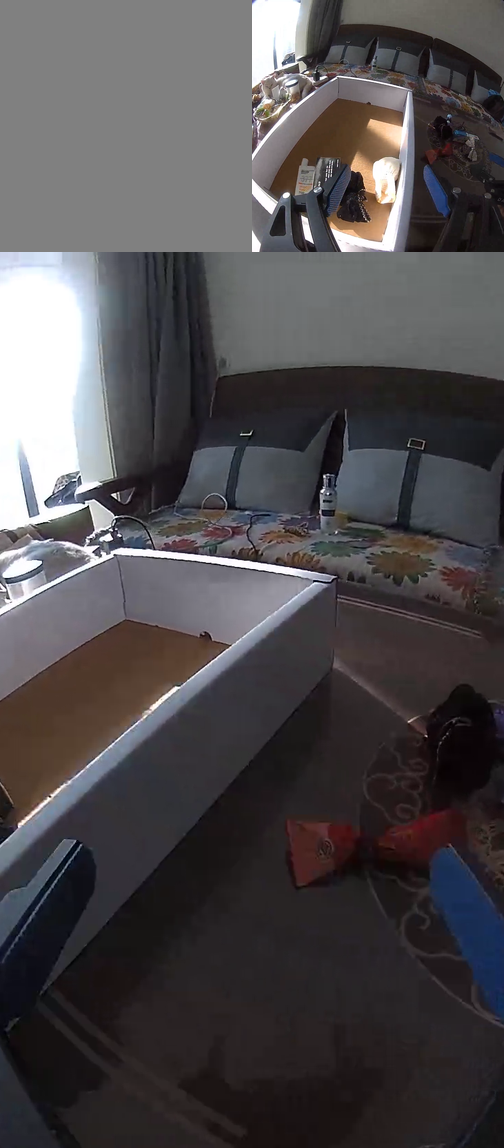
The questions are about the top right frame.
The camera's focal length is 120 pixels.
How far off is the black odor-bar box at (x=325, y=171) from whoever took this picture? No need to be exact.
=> 21 centimeters
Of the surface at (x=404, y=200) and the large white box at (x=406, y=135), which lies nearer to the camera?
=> The surface at (x=404, y=200)
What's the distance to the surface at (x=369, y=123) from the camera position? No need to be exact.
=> 40 centimeters
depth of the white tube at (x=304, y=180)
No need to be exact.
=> 20 centimeters
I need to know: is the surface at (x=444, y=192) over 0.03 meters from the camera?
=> Yes
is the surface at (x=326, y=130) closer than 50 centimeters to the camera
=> Yes
